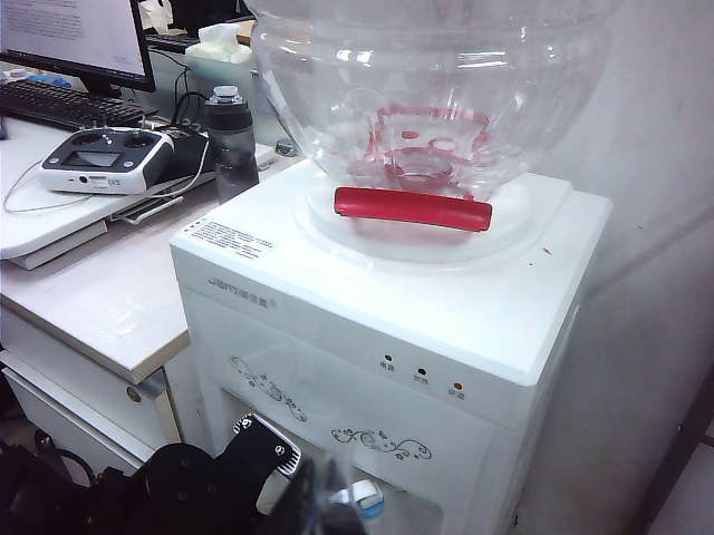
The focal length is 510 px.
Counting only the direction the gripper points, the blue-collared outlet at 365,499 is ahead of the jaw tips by seven inches.
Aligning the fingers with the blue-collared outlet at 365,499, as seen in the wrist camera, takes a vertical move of twelve inches down.
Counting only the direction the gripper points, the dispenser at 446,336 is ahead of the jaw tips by seven inches.
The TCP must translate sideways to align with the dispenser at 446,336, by two inches right.
